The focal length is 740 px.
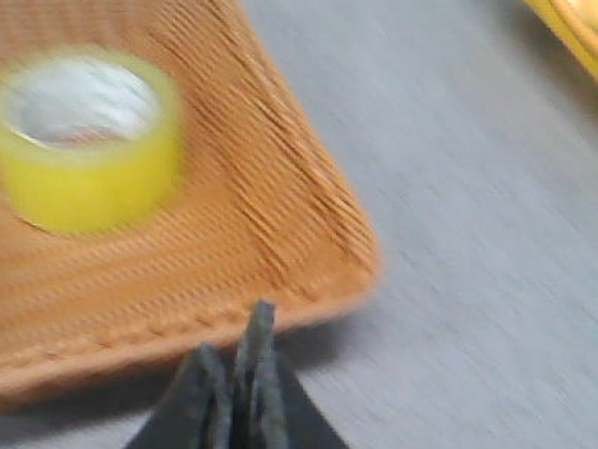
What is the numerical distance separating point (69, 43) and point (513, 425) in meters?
0.402

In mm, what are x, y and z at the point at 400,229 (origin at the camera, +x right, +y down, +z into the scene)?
(62, 3, 461)

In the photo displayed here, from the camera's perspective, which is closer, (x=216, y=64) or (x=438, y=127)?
(x=216, y=64)

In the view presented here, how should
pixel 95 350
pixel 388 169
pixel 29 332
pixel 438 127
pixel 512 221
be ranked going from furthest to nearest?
pixel 438 127
pixel 388 169
pixel 512 221
pixel 29 332
pixel 95 350

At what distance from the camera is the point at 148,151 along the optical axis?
0.401 meters

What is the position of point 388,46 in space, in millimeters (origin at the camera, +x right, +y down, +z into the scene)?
(72, -143, 612)

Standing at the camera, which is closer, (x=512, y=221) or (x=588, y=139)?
(x=512, y=221)

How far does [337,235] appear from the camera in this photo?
373mm

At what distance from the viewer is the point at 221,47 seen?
1.636 feet

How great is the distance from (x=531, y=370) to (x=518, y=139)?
19.5cm

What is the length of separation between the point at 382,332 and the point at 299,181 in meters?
0.093

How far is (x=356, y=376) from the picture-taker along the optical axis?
0.381m

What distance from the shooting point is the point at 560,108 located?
1.831 feet

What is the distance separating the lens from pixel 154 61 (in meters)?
0.550

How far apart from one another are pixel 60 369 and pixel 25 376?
1.4 centimetres

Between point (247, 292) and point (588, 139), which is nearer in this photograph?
point (247, 292)

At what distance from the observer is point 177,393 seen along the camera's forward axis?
0.331ft

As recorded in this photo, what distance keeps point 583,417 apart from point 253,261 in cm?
18.3

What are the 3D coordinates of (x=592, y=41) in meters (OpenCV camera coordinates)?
(0.192, -0.120, 0.512)

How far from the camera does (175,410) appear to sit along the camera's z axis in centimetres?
9.6

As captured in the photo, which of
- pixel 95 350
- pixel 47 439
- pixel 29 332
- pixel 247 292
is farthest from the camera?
pixel 247 292

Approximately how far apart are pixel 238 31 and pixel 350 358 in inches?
8.90

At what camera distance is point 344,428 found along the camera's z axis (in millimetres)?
359
